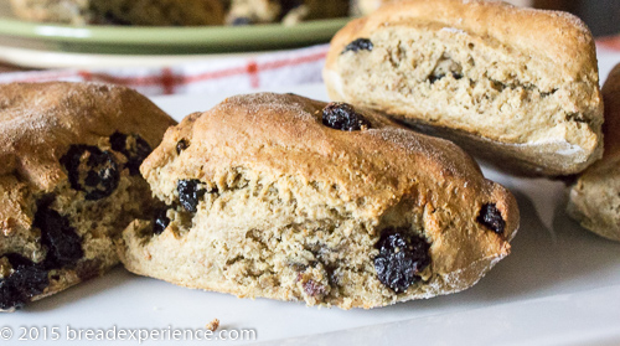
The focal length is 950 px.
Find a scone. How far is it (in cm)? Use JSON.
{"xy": [315, 208], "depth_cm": 21.1}
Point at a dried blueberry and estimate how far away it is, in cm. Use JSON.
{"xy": [58, 238], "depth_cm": 22.6}
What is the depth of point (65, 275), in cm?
22.9
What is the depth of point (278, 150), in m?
0.215
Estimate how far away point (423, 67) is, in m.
0.242
